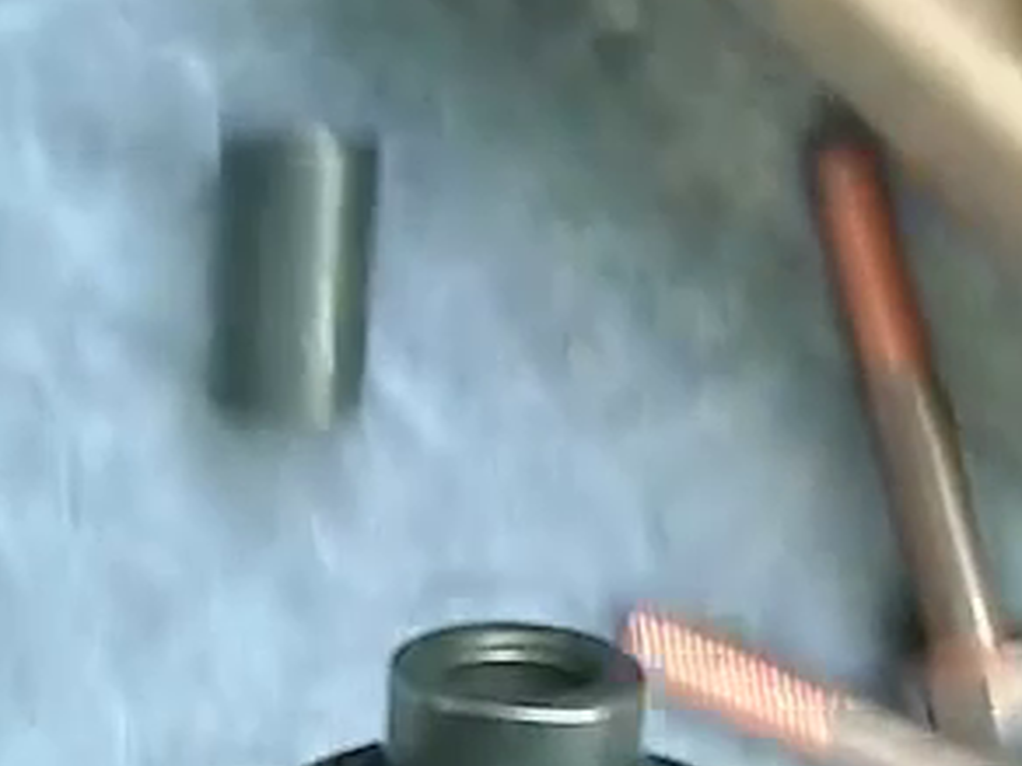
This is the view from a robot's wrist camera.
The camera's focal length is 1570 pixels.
If you pan a magnifier upward starting at the photo's bottom edge, which of the loose sleeve located at (292, 274) or the coppery threaded bolt located at (922, 470) does it pass over first?
=> the coppery threaded bolt
Would the NumPy slice img[:, img.shape[1] // 2:] include the part of the cardboard box located at (974, 106)?
=> yes
If a gripper meant to grasp the rightmost of the coppery threaded bolt located at (922, 470) or the loose sleeve located at (292, 274) in the image slipped onto the other one, which did it end up grasping?
=> the loose sleeve
After mirroring the image horizontally, which of the two has the larger x coordinate, the coppery threaded bolt located at (922, 470) or the loose sleeve located at (292, 274)?
=> the loose sleeve
